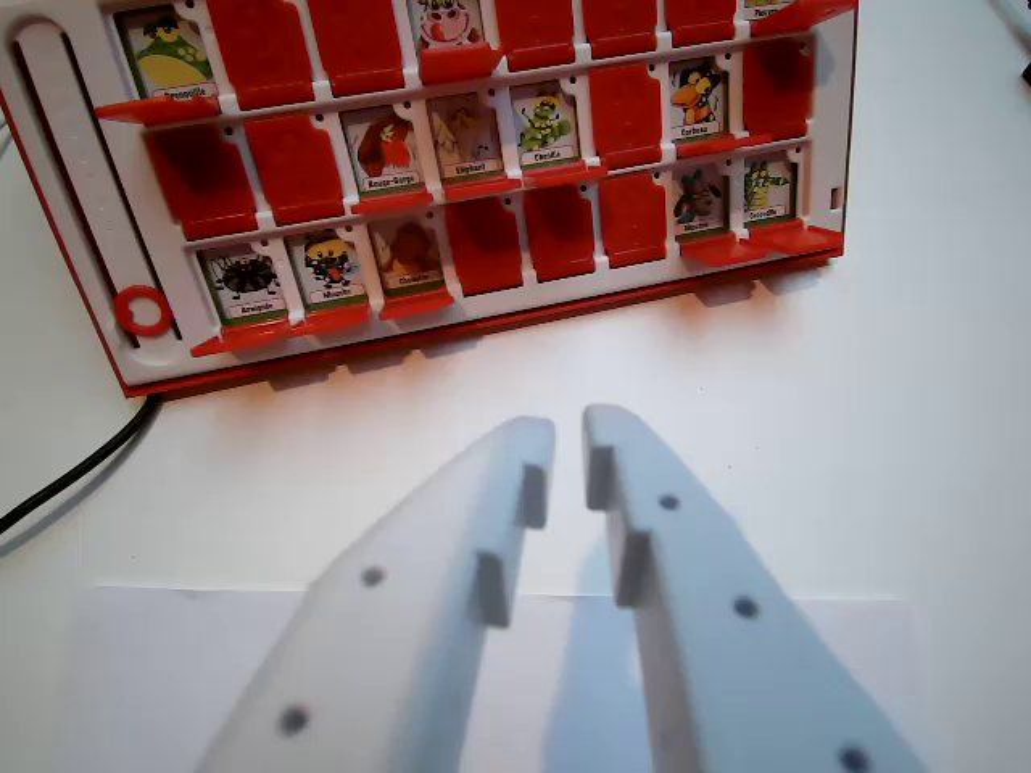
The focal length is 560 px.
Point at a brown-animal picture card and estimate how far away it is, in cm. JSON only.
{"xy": [380, 137], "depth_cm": 20.9}
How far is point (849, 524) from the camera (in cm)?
21.5
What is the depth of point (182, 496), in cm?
21.5
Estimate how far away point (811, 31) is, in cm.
21.6
